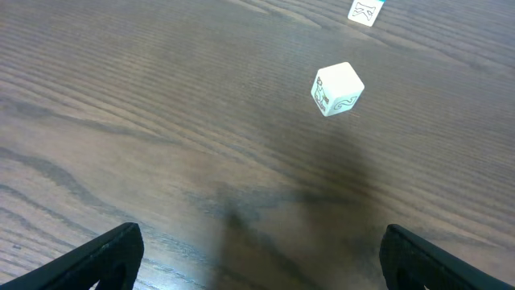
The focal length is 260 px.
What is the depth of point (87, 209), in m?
0.185
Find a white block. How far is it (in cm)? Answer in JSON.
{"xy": [339, 87], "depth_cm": 20.8}
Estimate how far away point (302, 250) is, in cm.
18.1
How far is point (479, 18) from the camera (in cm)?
30.5
